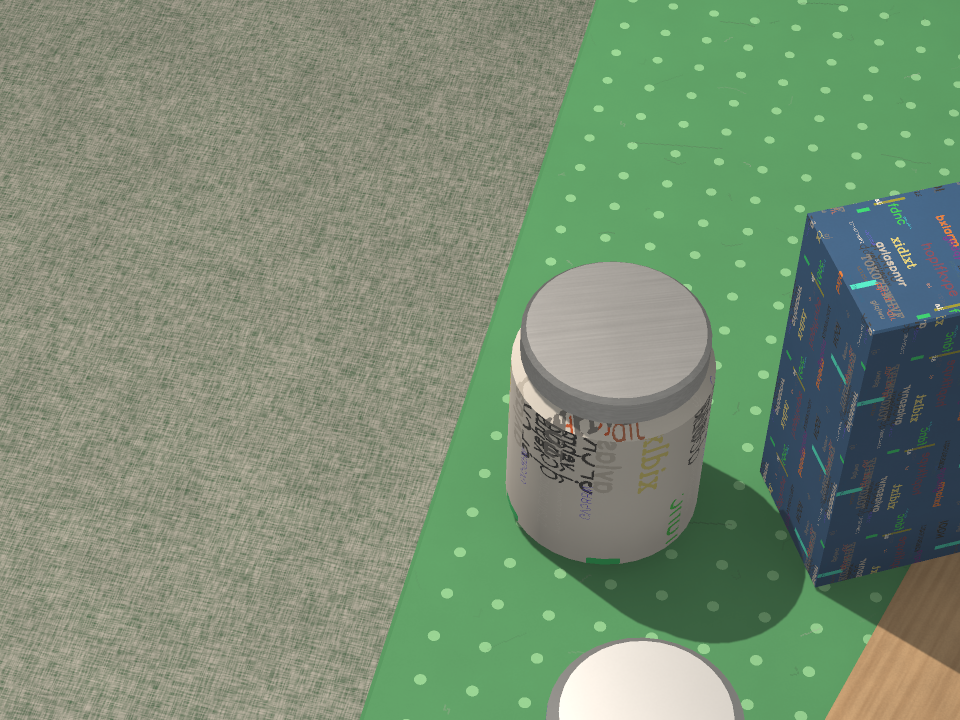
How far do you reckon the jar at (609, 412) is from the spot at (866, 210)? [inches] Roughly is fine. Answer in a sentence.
A string stretched from the jar at (609, 412) to the spot at (866, 210) would measure 5 inches.
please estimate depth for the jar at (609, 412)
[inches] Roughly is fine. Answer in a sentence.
Relative to the camera, the jar at (609, 412) sits at a depth of 33 inches.
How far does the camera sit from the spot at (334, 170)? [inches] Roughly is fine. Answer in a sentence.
The z-distance from the camera to the spot at (334, 170) is 91 inches.
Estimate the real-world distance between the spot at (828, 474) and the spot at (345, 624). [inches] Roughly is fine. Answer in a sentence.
The vector from the spot at (828, 474) to the spot at (345, 624) has a length of 44 inches.
